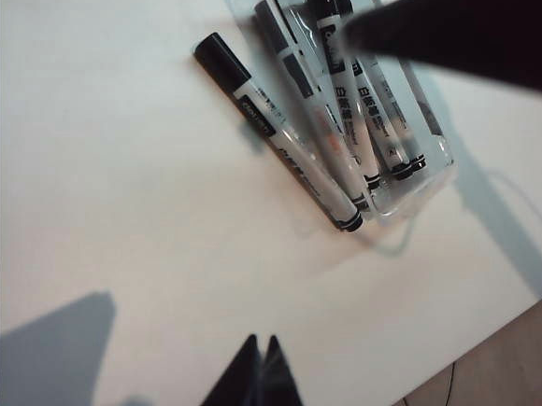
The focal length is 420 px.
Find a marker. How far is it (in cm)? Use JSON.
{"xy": [212, 53], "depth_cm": 23.6}
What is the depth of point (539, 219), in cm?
43.2
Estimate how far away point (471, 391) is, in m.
1.447
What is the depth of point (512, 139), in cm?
43.6
